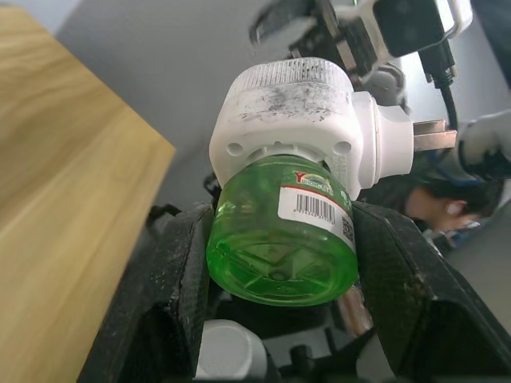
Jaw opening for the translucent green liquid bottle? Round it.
Around 4 centimetres across.
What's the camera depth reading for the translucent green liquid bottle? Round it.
8 centimetres, roughly.
